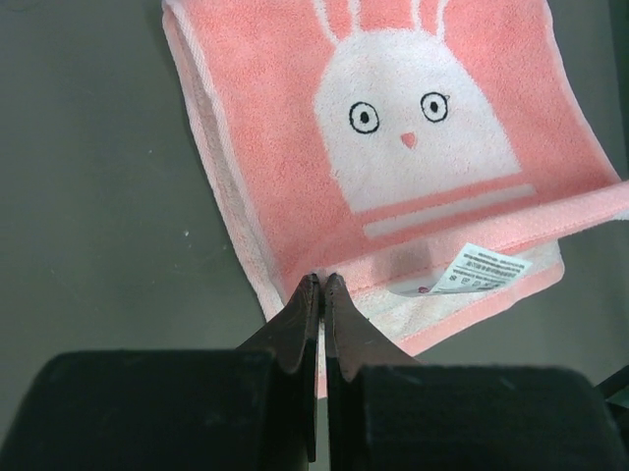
the spot at pixel (x=428, y=237) further than 100 millimeters from cam
Options: Yes | No
-> Yes
Does the spot at pixel (x=244, y=40) lie beyond 350 millimeters of the camera?
Options: Yes | No
-> No
What's the depth to the spot at pixel (x=61, y=202)?
Options: 180 millimeters | 296 millimeters
-> 180 millimeters
Is the spot at pixel (x=361, y=94) further away from the camera than the spot at pixel (x=163, y=106)?
Options: No | Yes
-> Yes
Is the spot at pixel (x=494, y=261) further back in the scene than the spot at pixel (x=157, y=235)?
Options: Yes | No
-> No
how far the spot at pixel (x=163, y=106) from the spot at pixel (x=61, y=202)
Options: 145 millimeters | 32 millimeters | 68 millimeters | 15 millimeters
-> 68 millimeters
How far does the spot at pixel (x=361, y=94) sit from the spot at pixel (x=494, y=261)?
Options: 126 millimeters | 237 millimeters
-> 126 millimeters
